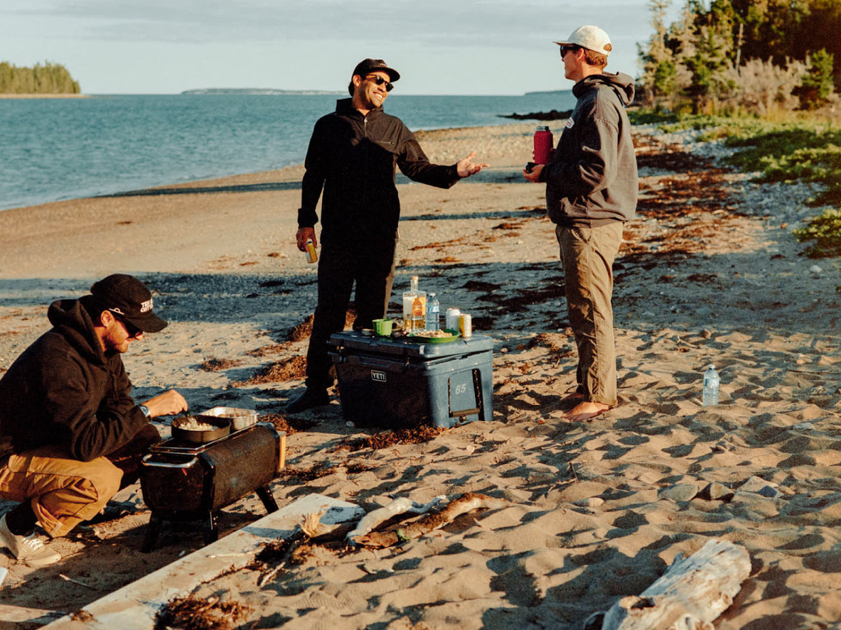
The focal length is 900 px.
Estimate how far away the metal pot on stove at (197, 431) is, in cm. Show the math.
Endpoints: (171, 431), (231, 429)
Actual size ≈ 29.3 cm
Size in the image = √((231 − 171)² + (431 − 429)²) = 60 px
Distance from the camera = focal length × actual size ÷ size in the image = 900 × 29.3 ÷ 60 = 439.5 cm
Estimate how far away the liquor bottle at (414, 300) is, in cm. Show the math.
Endpoints: (413, 275), (413, 331)
Actual size ≈ 36.4 cm
Size in the image = 331 − 275 = 56 px
Distance from the camera = focal length × actual size ÷ size in the image = 900 × 36.4 ÷ 56 = 585.0 cm
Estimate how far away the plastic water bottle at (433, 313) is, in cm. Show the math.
Endpoints: (433, 292), (433, 330)
Actual size ≈ 25.2 cm
Size in the image = 330 − 292 = 38 px
Distance from the camera = focal length × actual size ÷ size in the image = 900 × 25.2 ÷ 38 = 596.8 cm
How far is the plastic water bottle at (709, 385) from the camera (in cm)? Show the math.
Endpoints: (712, 364), (710, 405)
Actual size ≈ 25.9 cm
Size in the image = √((712 − 710)² + (405 − 364)²) = 41 px
Distance from the camera = focal length × actual size ÷ size in the image = 900 × 25.9 ÷ 41 = 568.5 cm
